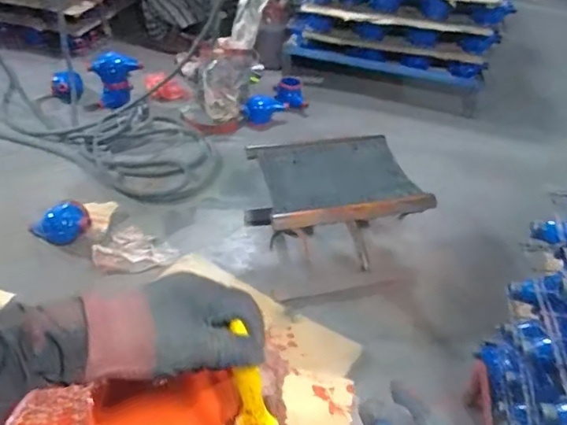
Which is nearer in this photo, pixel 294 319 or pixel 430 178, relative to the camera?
pixel 294 319

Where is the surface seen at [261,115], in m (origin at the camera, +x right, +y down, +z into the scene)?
(-0.071, -0.309, 1.620)

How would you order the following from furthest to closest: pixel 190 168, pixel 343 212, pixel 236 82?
pixel 236 82, pixel 190 168, pixel 343 212

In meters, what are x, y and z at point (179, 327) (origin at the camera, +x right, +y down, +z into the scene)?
(-0.072, 0.079, 0.353)

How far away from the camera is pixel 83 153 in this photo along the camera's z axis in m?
1.43

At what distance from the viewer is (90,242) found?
1197 millimetres

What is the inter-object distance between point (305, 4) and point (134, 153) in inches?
29.62

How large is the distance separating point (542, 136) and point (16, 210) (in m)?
1.64

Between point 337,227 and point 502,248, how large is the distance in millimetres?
374

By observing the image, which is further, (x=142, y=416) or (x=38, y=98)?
(x=38, y=98)

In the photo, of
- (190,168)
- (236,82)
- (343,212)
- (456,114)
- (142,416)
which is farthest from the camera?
(456,114)

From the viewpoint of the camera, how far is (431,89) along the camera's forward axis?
1.81 metres

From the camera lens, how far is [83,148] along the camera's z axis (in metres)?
1.43

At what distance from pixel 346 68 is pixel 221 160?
693 millimetres

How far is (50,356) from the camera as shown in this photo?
320mm

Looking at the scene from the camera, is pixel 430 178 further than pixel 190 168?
Yes

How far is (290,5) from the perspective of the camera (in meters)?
1.76

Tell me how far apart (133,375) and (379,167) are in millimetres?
838

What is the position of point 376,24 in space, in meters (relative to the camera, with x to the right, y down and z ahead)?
(0.300, -0.604, 1.640)

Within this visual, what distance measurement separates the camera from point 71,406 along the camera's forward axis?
24.04 inches

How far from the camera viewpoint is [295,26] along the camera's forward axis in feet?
5.86

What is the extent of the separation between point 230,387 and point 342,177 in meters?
0.57

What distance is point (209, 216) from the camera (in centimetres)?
126.7
